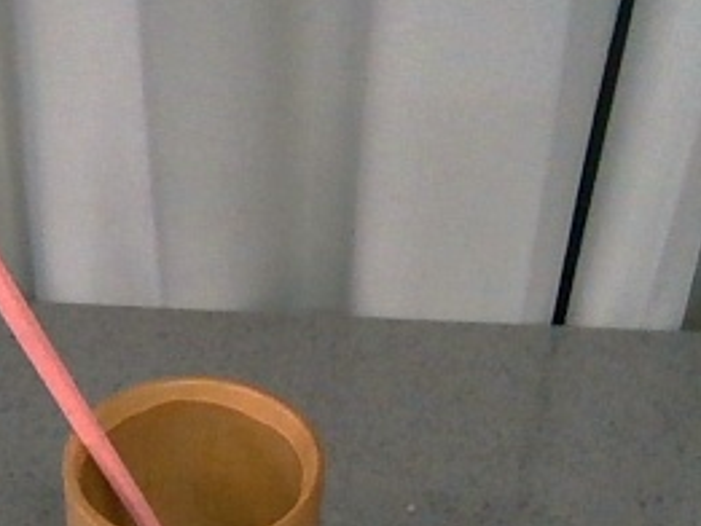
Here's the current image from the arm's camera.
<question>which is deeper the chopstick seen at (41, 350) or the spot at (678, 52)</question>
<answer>the spot at (678, 52)</answer>
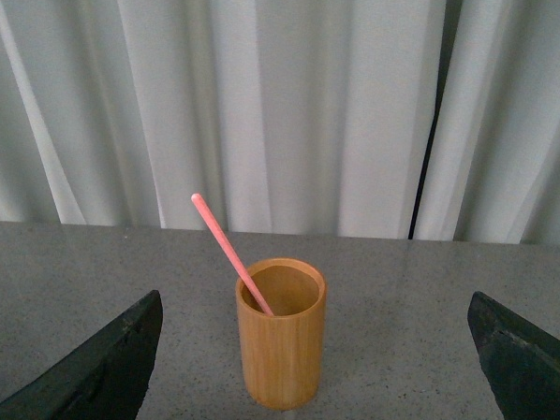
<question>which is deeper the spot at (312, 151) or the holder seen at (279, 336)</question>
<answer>the spot at (312, 151)</answer>
